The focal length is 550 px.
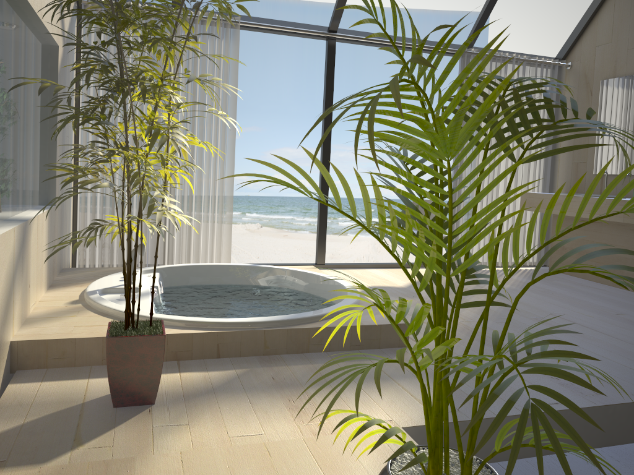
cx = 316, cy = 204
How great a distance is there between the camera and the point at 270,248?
15.3 meters

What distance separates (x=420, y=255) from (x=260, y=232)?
1430 cm

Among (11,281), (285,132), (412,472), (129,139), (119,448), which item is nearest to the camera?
(412,472)

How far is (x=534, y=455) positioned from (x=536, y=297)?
227cm

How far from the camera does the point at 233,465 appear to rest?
1.62 metres

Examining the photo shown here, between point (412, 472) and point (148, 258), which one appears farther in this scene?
point (148, 258)

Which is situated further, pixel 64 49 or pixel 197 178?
pixel 197 178

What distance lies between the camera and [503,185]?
5363 mm

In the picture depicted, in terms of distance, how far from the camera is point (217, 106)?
4.46 m

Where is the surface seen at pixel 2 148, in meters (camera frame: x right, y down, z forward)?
(-1.27, -0.23, 2.21)

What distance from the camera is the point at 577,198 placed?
465 centimetres

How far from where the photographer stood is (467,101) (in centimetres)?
99

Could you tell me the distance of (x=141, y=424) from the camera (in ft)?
6.03

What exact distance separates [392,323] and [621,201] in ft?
12.7

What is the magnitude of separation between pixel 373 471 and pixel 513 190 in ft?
3.48

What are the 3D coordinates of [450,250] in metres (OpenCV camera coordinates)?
(0.25, 0.08, 1.02)

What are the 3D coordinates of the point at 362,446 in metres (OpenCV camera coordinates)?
(0.15, 0.78, 1.76)

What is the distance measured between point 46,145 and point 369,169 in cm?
1264

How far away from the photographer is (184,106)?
2001 millimetres

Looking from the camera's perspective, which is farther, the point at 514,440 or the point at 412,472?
the point at 412,472

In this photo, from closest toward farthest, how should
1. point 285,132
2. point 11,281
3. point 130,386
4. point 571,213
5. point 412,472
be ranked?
point 412,472, point 130,386, point 11,281, point 571,213, point 285,132

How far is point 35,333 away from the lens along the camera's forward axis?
236 centimetres

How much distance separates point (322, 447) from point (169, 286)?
236 centimetres
